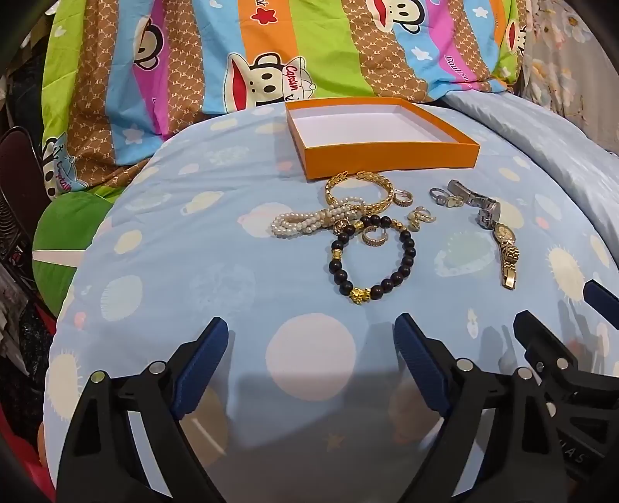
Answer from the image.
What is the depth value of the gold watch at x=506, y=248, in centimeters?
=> The camera is 14.0 centimeters from the gold watch at x=506, y=248.
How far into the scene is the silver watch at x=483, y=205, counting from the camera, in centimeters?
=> The depth is 17.0 centimeters.
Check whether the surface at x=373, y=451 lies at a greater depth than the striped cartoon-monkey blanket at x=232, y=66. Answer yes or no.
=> no
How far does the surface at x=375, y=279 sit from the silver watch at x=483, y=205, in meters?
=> approx 0.134 meters
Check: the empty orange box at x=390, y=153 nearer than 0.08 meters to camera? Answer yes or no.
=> no
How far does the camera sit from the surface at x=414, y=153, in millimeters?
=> I'd estimate 206 millimeters.
